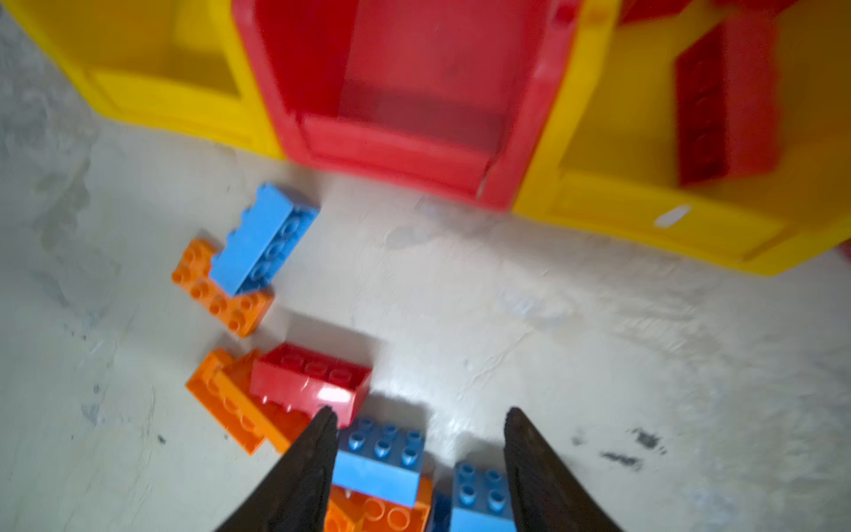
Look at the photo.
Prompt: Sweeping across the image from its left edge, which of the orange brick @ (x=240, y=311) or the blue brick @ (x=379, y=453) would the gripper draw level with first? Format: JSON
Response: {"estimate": "the orange brick"}

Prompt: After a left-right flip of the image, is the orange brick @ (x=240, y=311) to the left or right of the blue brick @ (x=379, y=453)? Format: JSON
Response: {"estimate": "right"}

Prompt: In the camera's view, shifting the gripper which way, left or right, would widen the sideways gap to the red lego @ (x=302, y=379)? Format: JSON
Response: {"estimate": "right"}

